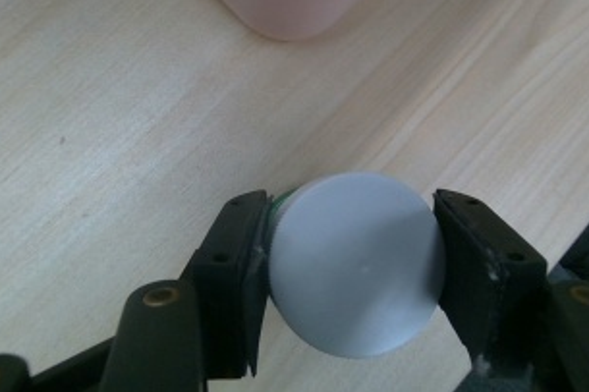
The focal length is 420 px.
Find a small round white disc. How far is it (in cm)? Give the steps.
Location: (358, 246)
Edges: (357, 172), (357, 356)
Size in the image = 356 − 172 = 184 px
Real size ≈ 3.3 cm
Depth = focal length × real size / size in the image = 420 × 3.3 / 184 = 7.5 cm
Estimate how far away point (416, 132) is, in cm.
15.8
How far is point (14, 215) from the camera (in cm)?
12.8
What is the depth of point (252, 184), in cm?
14.5
